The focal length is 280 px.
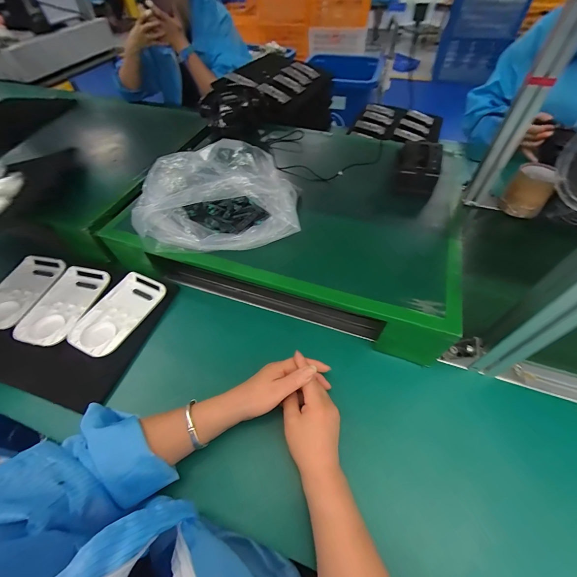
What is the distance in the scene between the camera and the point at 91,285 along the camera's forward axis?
1.789ft

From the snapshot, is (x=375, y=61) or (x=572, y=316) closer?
(x=572, y=316)

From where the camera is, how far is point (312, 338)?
0.490 m

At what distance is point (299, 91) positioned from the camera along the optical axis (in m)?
0.796

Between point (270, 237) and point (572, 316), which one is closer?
point (572, 316)

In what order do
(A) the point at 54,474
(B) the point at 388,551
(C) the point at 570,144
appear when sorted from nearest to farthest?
(A) the point at 54,474 → (B) the point at 388,551 → (C) the point at 570,144

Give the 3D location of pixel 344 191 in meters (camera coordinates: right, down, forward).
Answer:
(0.116, -0.199, 0.578)

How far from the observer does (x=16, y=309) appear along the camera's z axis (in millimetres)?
513

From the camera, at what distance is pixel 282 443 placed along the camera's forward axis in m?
0.385

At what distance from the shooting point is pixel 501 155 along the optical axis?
597 mm

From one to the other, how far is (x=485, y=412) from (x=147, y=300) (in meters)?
0.592

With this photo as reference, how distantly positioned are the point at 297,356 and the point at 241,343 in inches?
5.35

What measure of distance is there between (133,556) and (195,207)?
1.481 feet

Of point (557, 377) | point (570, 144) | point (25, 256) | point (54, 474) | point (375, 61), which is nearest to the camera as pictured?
point (54, 474)

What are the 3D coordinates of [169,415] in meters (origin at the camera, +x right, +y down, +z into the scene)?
(-0.158, 0.168, 0.371)

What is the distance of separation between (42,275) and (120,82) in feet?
3.660

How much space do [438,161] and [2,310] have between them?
84.4cm

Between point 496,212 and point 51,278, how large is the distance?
985 mm

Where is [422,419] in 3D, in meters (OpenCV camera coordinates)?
(0.209, 0.204, 0.437)

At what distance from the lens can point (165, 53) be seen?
103.4cm

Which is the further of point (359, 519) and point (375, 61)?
point (375, 61)

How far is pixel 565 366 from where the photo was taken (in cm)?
44.4

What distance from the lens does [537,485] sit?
1.223 feet
